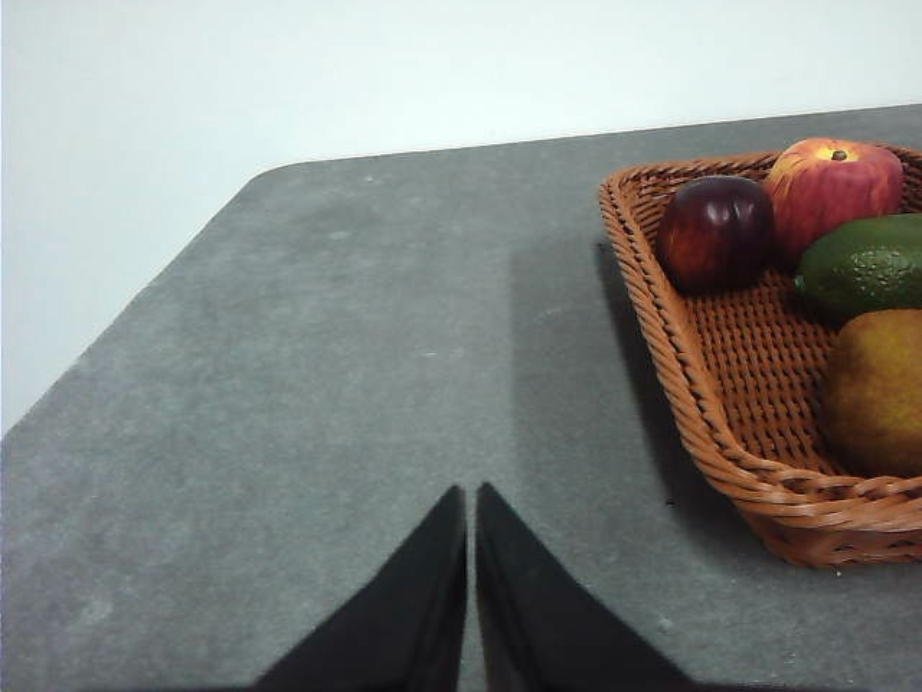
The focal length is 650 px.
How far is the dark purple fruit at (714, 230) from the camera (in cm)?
35.0
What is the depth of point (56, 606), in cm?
25.2
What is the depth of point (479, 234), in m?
0.510
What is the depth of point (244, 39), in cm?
65.9
